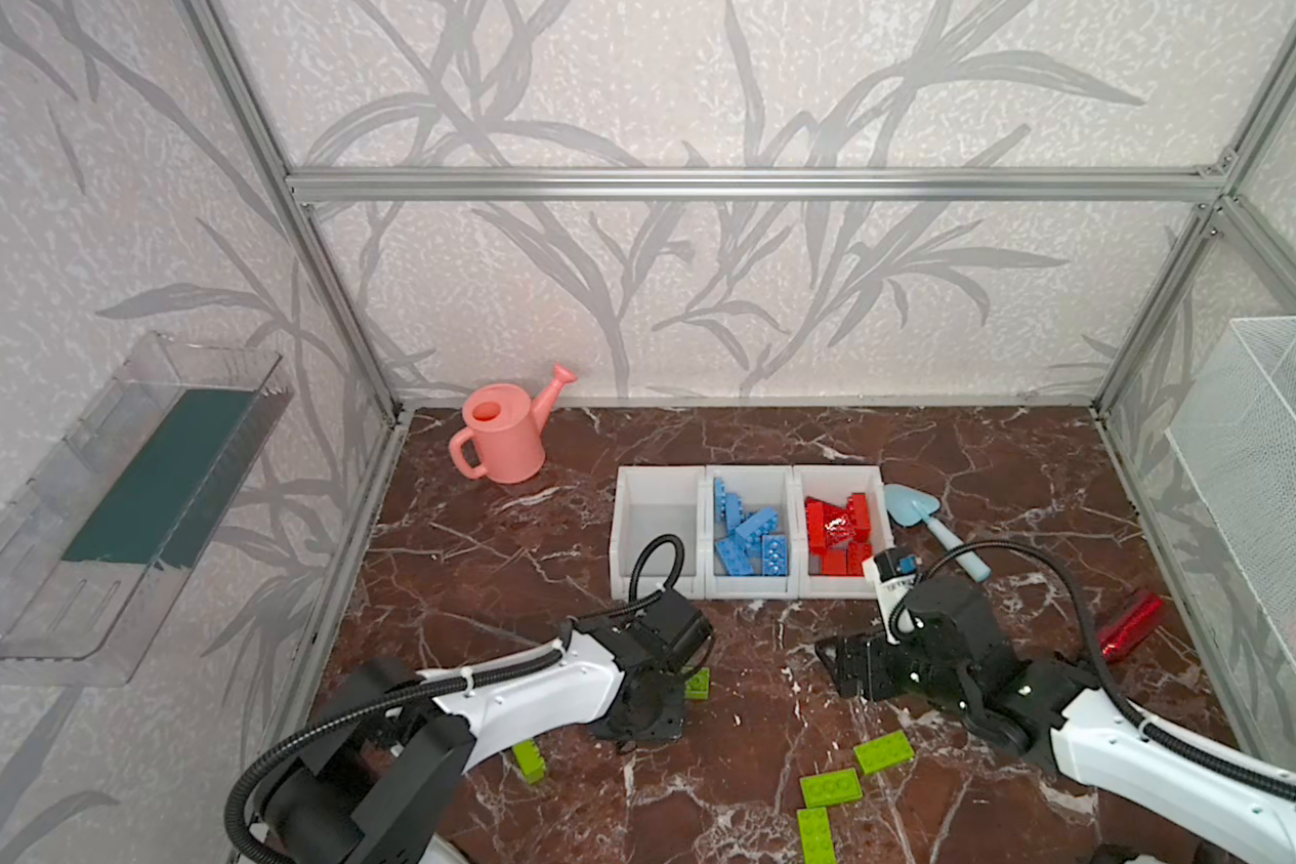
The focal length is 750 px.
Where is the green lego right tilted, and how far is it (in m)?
(882, 752), 0.868 m
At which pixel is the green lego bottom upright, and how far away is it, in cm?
(821, 851), 79.3 cm
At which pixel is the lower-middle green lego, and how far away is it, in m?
(828, 787), 0.839 m
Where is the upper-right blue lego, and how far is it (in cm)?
(771, 553), 99.9 cm
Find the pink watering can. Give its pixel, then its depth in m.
(502, 440), 1.067 m
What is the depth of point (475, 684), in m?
0.516
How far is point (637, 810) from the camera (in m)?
0.835
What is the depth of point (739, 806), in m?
0.837
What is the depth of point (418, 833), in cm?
45.8
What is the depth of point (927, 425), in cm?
120.5
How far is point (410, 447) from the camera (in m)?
1.182
